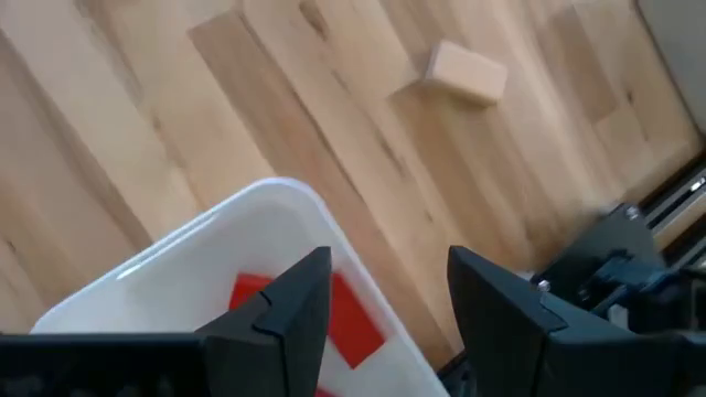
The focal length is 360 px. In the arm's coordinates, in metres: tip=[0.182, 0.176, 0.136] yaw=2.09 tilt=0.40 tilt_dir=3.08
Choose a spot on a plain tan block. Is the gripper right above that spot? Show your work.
Plain tan block: pixel (461, 71)
Where the gripper would land: (325, 219)
Offset right in the picture ≈ 0.103 m
Offset up in the picture ≈ 0.112 m
Picture right, in the arm's axes = (cos(yaw), sin(yaw)) = (cos(2.09), sin(2.09)) = (-0.496, 0.868)
Picture up, in the arm's axes = (-sin(yaw), cos(yaw)) = (-0.868, -0.496)
Move = offset right × picture right + offset up × picture up = 0.103 × (-0.496, 0.868) + 0.112 × (-0.868, -0.496) = (-0.148, 0.034) m
New position = tip + move = (0.182, 0.176) + (-0.148, 0.034) = (0.034, 0.210) m
Length of the move = √((-0.148)² + 0.034²) = 0.152 m
Lined up (within 0.02 m)? 0.152 ≥ 0.02, so no
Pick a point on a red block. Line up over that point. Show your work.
Red block: pixel (354, 332)
Where the gripper would land: (325, 219)
Offset right in the picture ≈ 0.018 m
Offset up in the picture ≈ -0.077 m
Picture right, in the arm's axes = (cos(yaw), sin(yaw)) = (cos(2.09), sin(2.09)) = (-0.496, 0.868)
Picture up, in the arm's axes = (-sin(yaw), cos(yaw)) = (-0.868, -0.496)
Move = offset right × picture right + offset up × picture up = 0.018 × (-0.496, 0.868) + (-0.077) × (-0.868, -0.496) = (0.058, 0.054) m
New position = tip + move = (0.182, 0.176) + (0.058, 0.054) = (0.240, 0.230) m
Length of the move = √(0.058² + 0.054²) = 0.079 m
Lined up before the move (within 0.02 m)? 0.079 ≥ 0.02, so no
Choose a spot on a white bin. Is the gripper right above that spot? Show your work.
White bin: pixel (162, 292)
Where the gripper would land: (325, 219)
Offset right in the picture ≈ -0.106 m
Offset up in the picture ≈ -0.044 m
Picture right, in the arm's axes = (cos(yaw), sin(yaw)) = (cos(2.09), sin(2.09)) = (-0.496, 0.868)
Picture up, in the arm's axes = (-sin(yaw), cos(yaw)) = (-0.868, -0.496)
Move = offset right × picture right + offset up × picture up = -0.106 × (-0.496, 0.868) + (-0.044) × (-0.868, -0.496) = (0.091, -0.070) m
New position = tip + move = (0.182, 0.176) + (0.091, -0.070) = (0.273, 0.106) m
Length of the move = √(0.091² + (-0.070)²) = 0.115 m
Lined up (within 0.02 m)? 0.115 ≥ 0.02, so no
